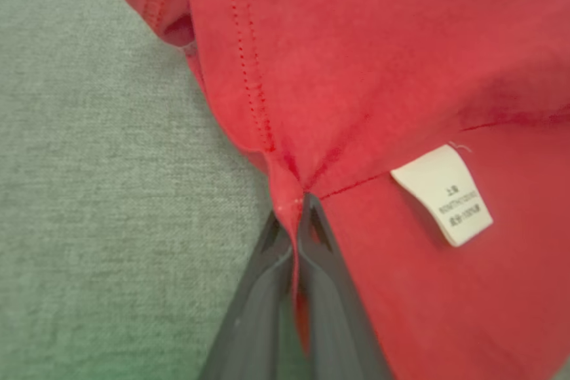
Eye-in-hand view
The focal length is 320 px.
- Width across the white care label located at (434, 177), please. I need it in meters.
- Approximately 0.034 m.
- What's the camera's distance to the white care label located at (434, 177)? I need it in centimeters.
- 11.5 cm.
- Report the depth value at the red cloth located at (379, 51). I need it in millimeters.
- It's roughly 116 mm from the lens.
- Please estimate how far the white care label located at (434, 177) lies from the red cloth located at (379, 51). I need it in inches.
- Roughly 2.0 in.
